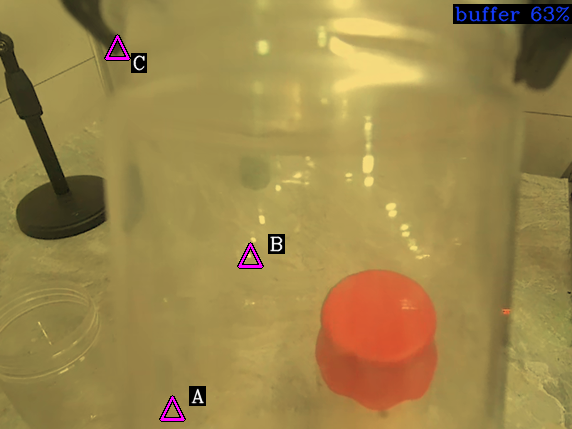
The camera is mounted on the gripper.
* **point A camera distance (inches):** 2.5
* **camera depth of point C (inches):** 2.9
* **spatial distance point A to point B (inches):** 0.9
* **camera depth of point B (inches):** 2.6
